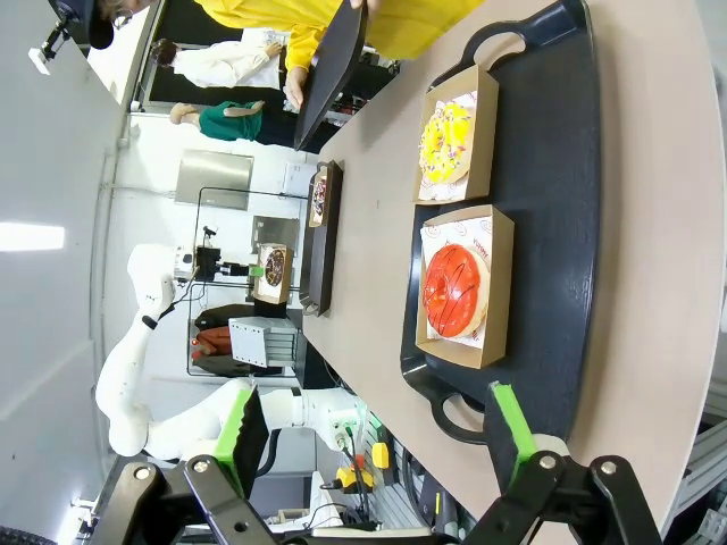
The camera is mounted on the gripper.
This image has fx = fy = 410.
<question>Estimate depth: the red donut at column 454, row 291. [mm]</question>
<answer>390 mm</answer>
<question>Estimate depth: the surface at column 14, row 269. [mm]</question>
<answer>2078 mm</answer>
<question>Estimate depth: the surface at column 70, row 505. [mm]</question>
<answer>2676 mm</answer>
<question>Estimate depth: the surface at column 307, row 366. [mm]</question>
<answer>1897 mm</answer>
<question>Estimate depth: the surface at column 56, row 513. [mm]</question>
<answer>2357 mm</answer>
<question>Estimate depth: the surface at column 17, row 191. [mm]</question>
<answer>2002 mm</answer>
